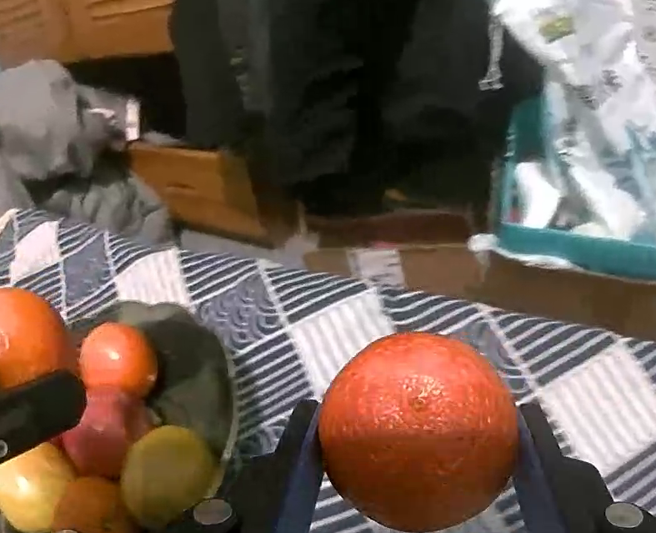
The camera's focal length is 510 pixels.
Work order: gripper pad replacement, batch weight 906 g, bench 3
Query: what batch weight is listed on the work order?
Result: The listed batch weight is 906 g.
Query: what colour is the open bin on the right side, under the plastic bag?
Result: The bin is teal.
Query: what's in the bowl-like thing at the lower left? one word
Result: Fruit
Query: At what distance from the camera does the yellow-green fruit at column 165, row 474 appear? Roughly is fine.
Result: 27 centimeters
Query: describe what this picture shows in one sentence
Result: A gripper holds a round orange fruit above a blue and white patterned cloth, with a dish of mixed fruit at the left and a cluttered room with boxes, dark fabric and a plastic bag behind.
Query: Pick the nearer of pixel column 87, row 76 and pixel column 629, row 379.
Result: Pixel column 629, row 379
